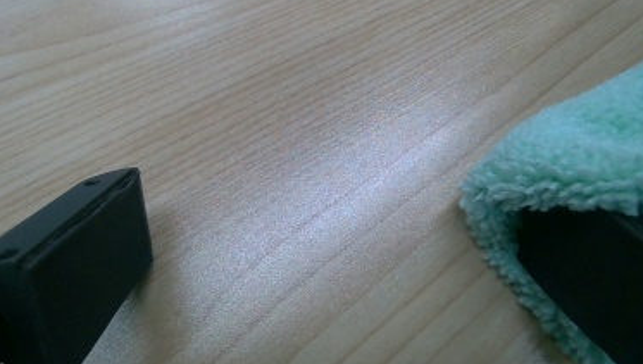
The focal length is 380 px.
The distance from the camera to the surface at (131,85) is 11.4 cm.
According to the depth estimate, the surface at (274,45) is 12.3 cm from the camera.
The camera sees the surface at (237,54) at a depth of 12.1 cm.
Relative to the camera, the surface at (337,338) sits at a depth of 8.8 cm.
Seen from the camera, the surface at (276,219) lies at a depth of 9.9 cm.
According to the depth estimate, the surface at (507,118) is 11.7 cm from the camera.
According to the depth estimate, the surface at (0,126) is 10.6 cm from the camera.
